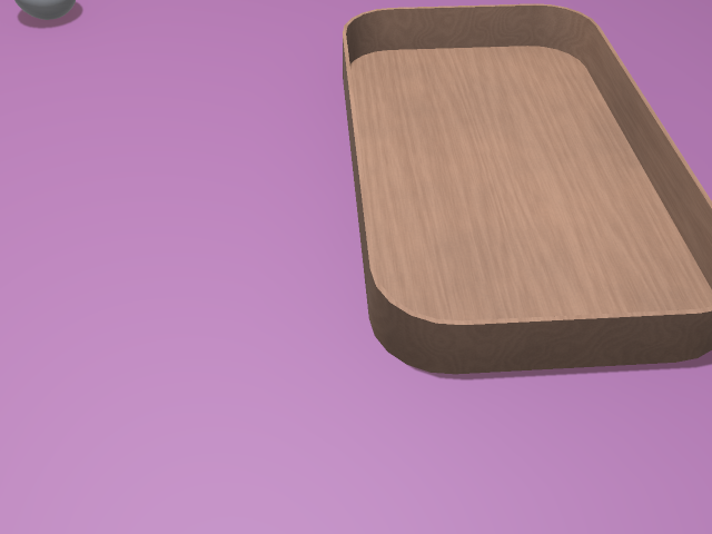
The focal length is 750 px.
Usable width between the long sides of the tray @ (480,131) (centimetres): 11.1
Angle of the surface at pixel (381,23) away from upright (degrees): 0
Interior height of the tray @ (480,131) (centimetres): 2.0
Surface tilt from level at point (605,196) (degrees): 0
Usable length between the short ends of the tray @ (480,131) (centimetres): 19.1
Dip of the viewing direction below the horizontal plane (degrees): 44
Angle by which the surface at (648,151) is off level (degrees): 90
